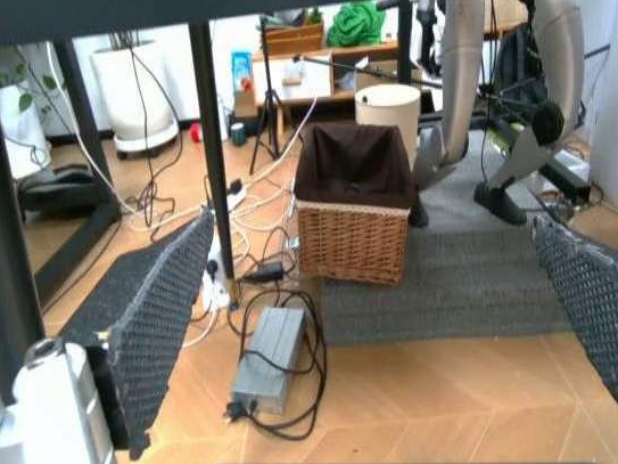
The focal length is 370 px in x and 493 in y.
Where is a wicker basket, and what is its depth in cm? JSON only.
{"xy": [349, 241], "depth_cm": 100.8}
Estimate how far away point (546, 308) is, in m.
1.013
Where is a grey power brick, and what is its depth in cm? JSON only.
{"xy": [275, 340], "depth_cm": 102.6}
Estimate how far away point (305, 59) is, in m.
2.184
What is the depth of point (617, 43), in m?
1.451
